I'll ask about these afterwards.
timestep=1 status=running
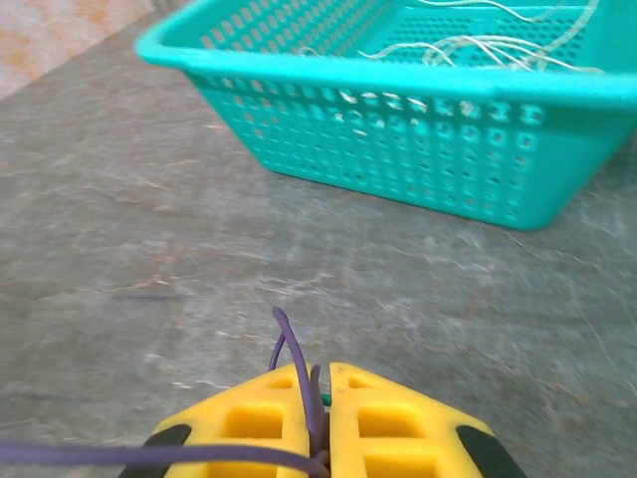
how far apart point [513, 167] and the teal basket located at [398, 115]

My estimate is 54 mm.

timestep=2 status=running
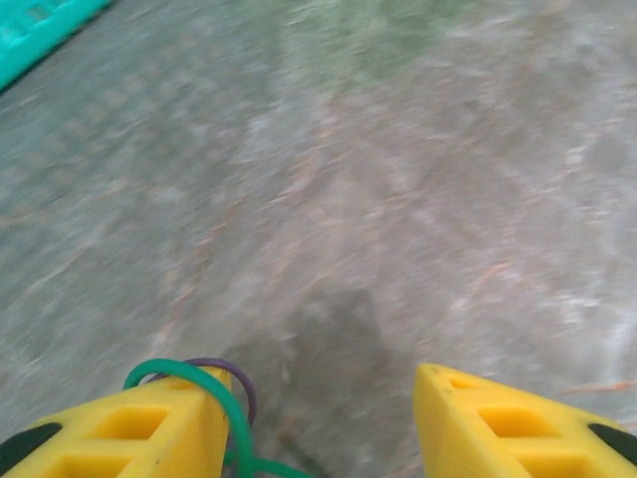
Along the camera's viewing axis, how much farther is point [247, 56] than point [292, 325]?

About 23 mm.

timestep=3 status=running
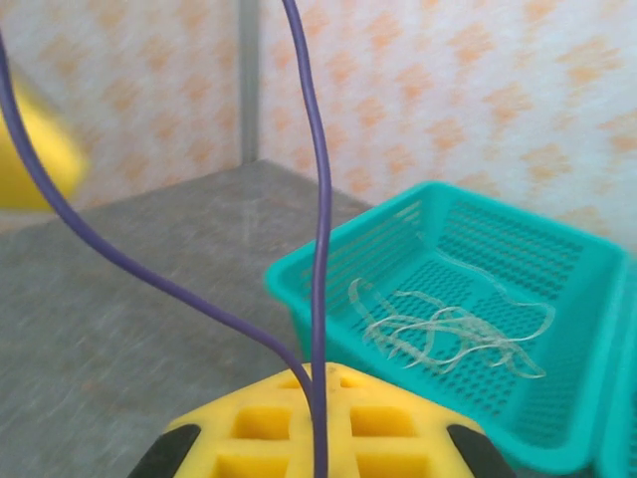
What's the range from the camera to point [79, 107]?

It's about 591 mm away.

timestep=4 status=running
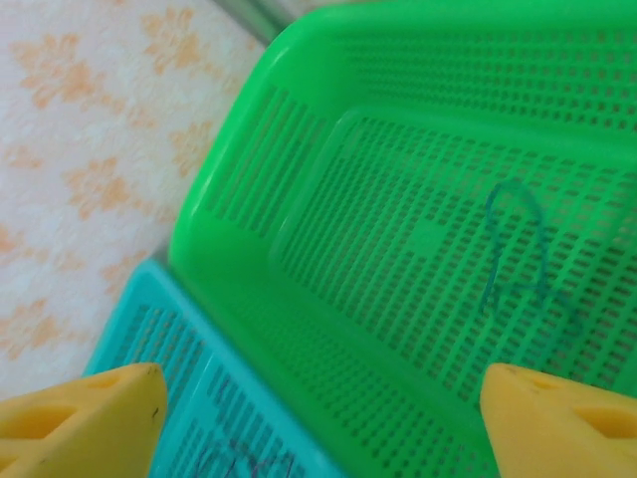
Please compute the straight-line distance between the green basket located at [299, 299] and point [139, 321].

They're about 151 mm apart.

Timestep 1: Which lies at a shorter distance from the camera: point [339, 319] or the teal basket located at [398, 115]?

The teal basket located at [398, 115] is closer to the camera.

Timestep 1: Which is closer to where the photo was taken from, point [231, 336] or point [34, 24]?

point [231, 336]

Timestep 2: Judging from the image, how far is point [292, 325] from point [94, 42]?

approx 133 mm

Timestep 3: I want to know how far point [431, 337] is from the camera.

433 mm or so.

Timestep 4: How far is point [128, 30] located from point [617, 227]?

My estimate is 376 mm.

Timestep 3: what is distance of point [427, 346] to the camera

Roughly 421 mm.

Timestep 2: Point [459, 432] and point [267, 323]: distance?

About 73 mm.

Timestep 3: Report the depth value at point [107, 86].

About 610 mm from the camera.

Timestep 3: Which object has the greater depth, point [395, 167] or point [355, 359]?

Point [395, 167] is the more distant one.

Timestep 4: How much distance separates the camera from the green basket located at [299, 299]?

About 352 mm.

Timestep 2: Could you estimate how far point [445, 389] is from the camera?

Roughly 76 mm.

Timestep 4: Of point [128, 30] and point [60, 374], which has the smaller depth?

The nearer one is point [128, 30].

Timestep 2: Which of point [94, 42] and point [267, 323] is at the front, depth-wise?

Point [267, 323] sits closer.

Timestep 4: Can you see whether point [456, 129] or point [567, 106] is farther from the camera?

Point [456, 129] is the farther one.

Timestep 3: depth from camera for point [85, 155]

Its depth is about 626 mm.

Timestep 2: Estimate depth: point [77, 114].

It's roughly 143 mm from the lens.

